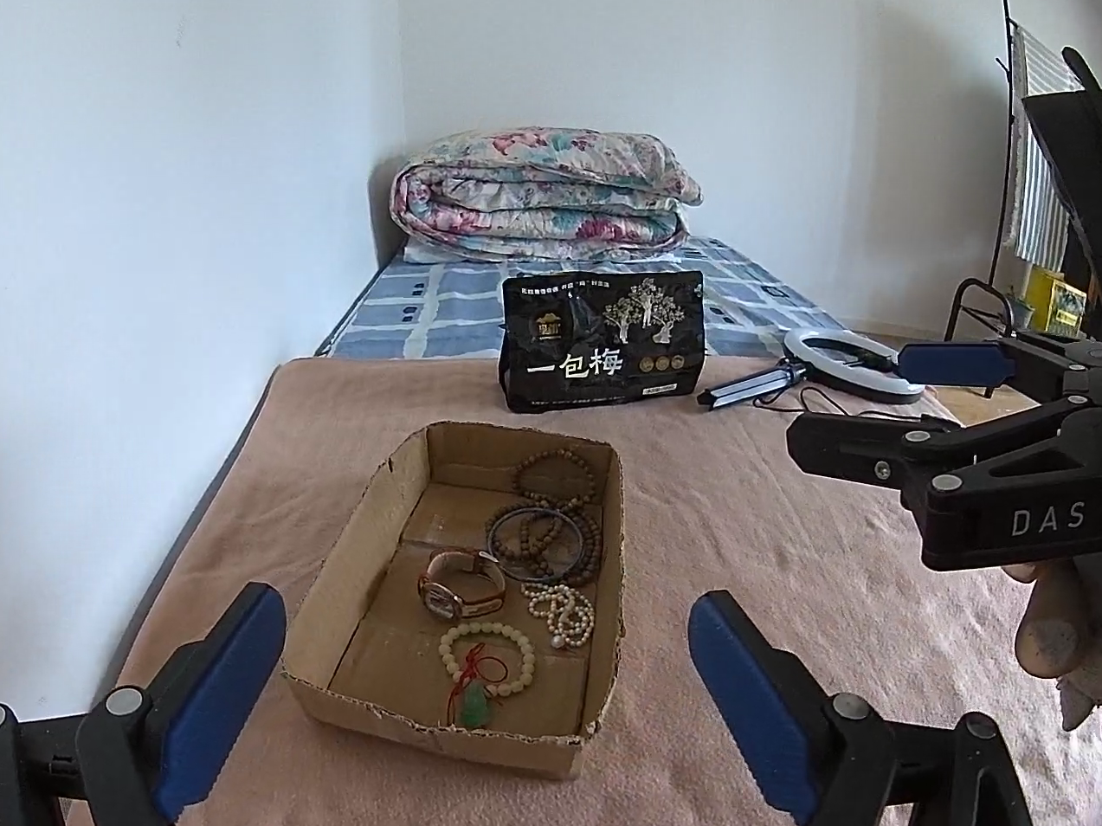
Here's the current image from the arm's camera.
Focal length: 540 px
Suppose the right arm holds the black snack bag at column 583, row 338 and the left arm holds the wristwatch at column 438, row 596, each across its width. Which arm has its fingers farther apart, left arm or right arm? Right arm
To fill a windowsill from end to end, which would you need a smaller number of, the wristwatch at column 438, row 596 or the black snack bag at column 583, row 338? The black snack bag
